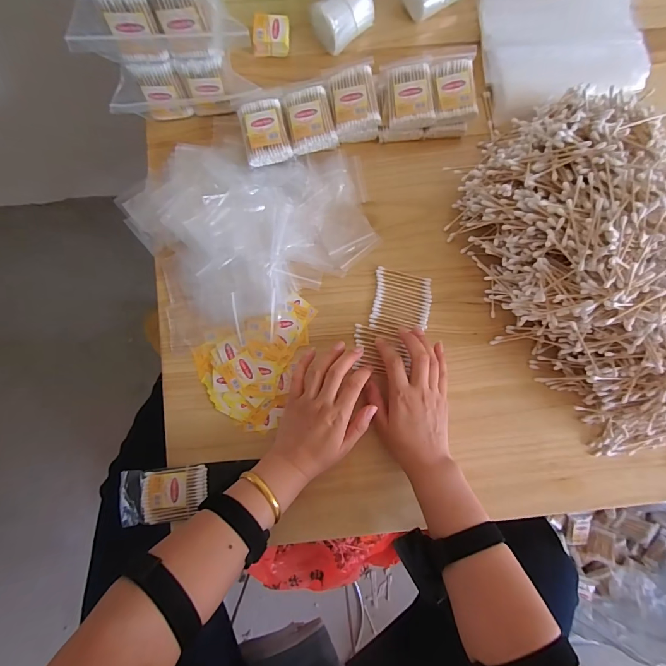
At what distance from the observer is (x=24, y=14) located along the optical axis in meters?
0.898

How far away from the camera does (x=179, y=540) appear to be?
0.308m

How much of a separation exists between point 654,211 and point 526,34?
0.341 m

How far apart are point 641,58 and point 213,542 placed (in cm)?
77.0

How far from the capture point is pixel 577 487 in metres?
0.440

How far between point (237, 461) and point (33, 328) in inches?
34.87

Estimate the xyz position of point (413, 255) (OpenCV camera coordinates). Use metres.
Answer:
(0.102, -0.097, 0.477)

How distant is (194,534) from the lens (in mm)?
315

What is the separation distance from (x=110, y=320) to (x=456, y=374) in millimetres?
1066

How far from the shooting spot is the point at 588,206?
38.5 cm

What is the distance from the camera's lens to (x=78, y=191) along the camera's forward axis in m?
1.121

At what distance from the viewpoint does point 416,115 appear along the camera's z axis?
0.471m

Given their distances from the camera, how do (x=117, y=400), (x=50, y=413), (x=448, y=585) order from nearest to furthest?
(x=448, y=585)
(x=50, y=413)
(x=117, y=400)

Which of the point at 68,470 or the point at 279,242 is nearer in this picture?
the point at 279,242

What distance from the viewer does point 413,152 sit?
1.659ft

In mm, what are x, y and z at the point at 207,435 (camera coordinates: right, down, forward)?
(-157, 129, 442)

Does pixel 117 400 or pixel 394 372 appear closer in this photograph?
pixel 394 372

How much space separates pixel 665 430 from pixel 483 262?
30.1 centimetres

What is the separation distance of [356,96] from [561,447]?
0.503 meters

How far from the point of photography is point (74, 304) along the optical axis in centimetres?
103.5

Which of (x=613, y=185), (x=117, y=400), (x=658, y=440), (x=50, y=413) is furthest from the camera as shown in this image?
(x=117, y=400)

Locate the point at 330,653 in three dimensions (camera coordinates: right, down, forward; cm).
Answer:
(-0.4, 45.7, 48.4)

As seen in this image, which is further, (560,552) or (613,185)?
(560,552)
